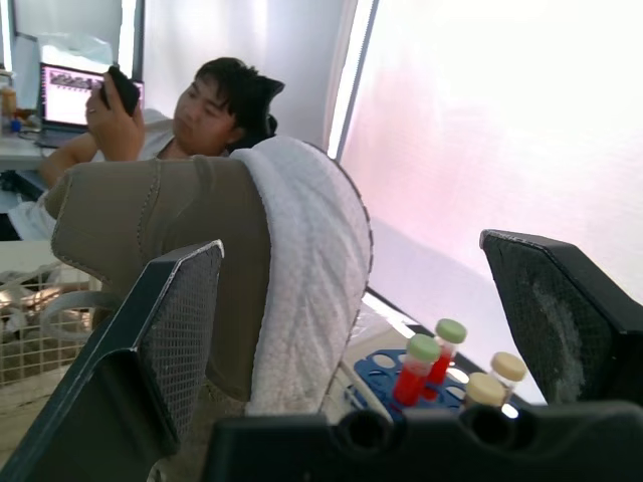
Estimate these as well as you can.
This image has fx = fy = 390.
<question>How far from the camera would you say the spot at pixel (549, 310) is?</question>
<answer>7.4 centimeters</answer>
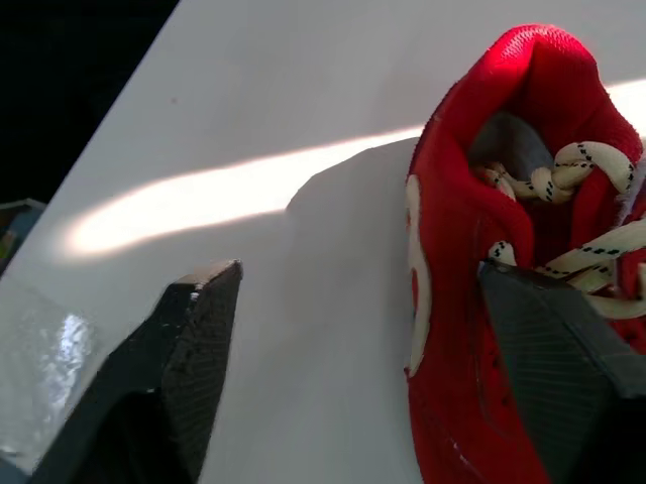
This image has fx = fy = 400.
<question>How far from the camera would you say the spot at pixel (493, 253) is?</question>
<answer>10.1 centimeters</answer>
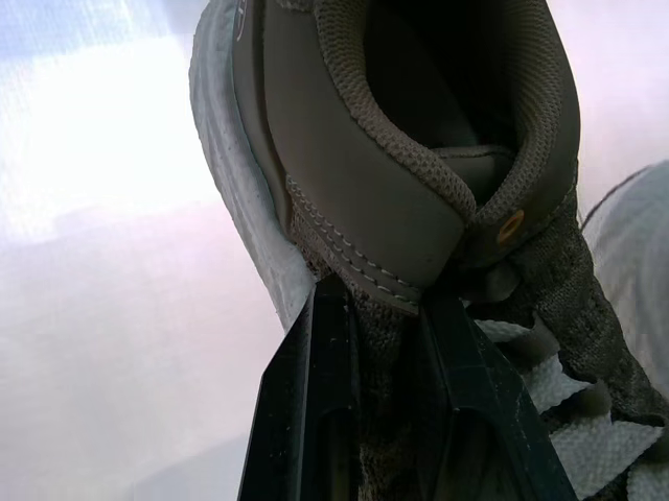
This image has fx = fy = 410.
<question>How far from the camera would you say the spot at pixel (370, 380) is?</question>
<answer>7.8 centimeters</answer>
